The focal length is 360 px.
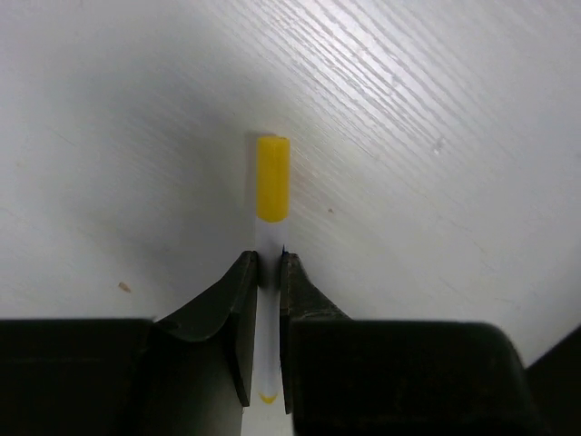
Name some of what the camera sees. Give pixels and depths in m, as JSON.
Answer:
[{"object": "yellow-capped pen", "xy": [271, 176], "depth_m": 0.129}]

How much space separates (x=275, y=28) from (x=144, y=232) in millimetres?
99

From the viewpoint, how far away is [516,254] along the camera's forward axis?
16.7 cm

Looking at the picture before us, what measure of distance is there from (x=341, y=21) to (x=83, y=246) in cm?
14.2

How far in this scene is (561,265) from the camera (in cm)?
17.1

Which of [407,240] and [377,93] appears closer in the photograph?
[377,93]

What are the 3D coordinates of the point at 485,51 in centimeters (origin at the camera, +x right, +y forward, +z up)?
(7.7, 13.4, 6.5)

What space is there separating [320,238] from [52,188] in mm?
116

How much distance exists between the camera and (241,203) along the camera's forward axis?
15.3cm

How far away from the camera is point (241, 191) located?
0.496 feet

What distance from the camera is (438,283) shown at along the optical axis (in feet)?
0.563

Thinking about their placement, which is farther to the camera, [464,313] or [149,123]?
[464,313]

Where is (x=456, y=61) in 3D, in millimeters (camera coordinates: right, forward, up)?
(66, 135, 61)

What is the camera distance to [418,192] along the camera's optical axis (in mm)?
154

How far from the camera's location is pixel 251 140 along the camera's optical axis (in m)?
0.144

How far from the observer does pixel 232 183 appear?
0.150m

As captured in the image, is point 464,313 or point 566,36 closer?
point 566,36

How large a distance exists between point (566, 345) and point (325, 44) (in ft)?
0.632
